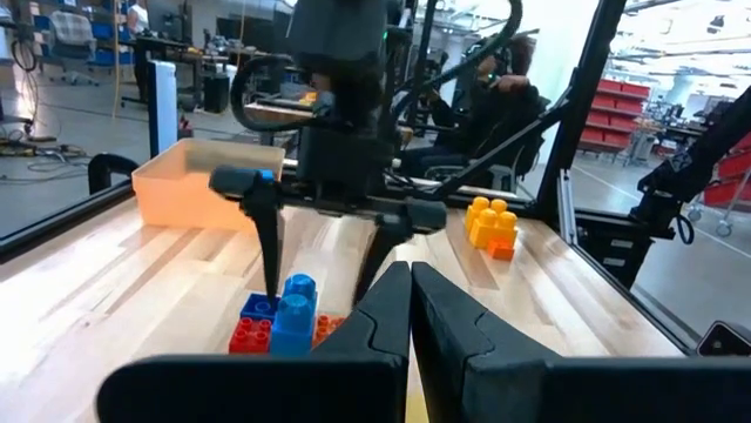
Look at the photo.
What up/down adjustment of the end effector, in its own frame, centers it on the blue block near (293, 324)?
The up/down offset of the blue block near (293, 324) from the tool axis, in the gripper's own frame, is 0.13 m down.
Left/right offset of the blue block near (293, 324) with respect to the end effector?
The side offset from the fingertips to the blue block near (293, 324) works out to 0.08 m to the left.
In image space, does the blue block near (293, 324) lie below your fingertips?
Yes.
